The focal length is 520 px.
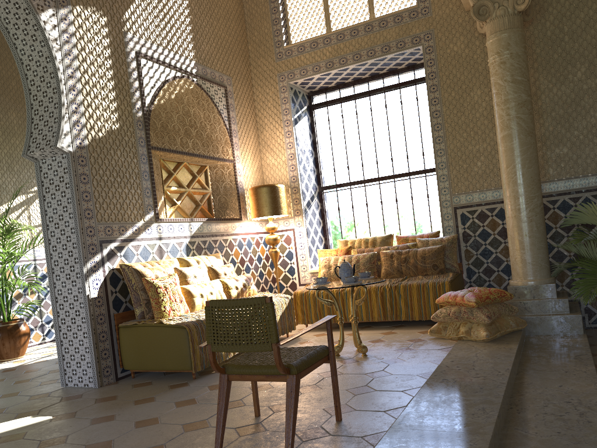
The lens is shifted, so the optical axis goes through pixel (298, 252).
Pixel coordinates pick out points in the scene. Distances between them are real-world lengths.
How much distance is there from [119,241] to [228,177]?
10.8ft

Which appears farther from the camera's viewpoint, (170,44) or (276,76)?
(276,76)

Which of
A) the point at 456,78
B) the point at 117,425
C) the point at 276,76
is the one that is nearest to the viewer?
the point at 117,425

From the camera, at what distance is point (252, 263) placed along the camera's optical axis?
1047 centimetres

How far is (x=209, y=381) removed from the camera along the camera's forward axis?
6439mm

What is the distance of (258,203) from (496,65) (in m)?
4.75

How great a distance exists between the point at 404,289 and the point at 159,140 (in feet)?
15.4

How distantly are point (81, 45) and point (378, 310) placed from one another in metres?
6.02

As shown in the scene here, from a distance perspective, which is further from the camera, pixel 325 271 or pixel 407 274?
pixel 325 271

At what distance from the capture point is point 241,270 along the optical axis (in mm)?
10097

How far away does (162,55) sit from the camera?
8.59m

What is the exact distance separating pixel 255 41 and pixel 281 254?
4.60 metres

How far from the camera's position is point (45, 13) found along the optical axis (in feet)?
21.7

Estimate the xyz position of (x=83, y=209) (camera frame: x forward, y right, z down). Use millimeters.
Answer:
(6846, -2849, -580)

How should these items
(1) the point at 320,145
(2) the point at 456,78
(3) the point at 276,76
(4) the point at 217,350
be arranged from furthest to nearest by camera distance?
(1) the point at 320,145
(3) the point at 276,76
(2) the point at 456,78
(4) the point at 217,350

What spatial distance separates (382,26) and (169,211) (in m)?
5.34

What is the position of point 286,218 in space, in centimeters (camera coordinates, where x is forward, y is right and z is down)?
(1100, -25, -73)

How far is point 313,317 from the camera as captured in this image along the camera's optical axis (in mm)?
9369

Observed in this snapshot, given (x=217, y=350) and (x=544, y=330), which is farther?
(x=544, y=330)

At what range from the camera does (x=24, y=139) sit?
11811 millimetres

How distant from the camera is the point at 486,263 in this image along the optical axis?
30.4 feet

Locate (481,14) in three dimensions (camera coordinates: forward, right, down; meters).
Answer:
(8.17, 2.89, -3.77)

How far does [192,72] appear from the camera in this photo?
365 inches
